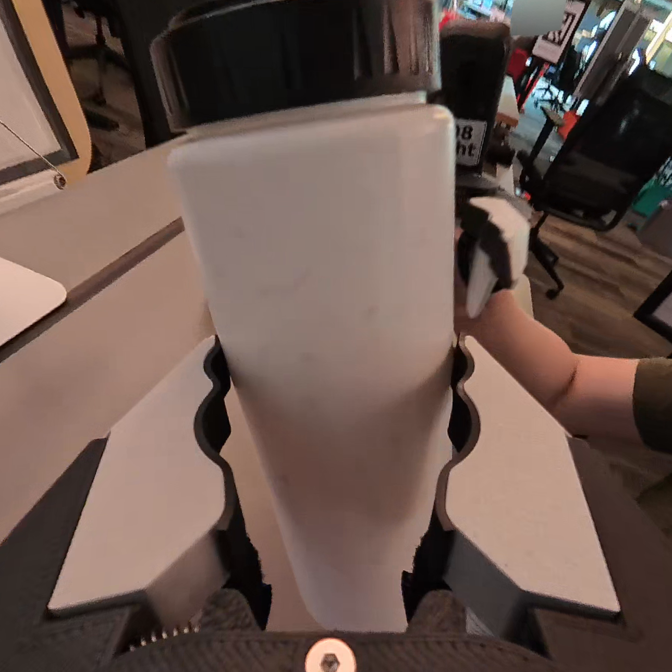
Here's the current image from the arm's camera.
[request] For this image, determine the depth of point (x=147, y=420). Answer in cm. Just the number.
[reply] 9.4
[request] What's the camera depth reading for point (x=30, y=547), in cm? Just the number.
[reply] 6.6
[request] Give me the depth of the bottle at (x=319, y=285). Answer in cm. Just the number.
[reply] 9.3
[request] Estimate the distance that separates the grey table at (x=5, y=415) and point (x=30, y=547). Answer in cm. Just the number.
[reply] 36.8
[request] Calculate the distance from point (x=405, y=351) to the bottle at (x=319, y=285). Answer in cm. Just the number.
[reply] 2.8
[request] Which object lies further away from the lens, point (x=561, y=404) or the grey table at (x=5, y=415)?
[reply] point (x=561, y=404)
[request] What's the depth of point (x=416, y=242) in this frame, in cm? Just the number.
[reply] 9.4
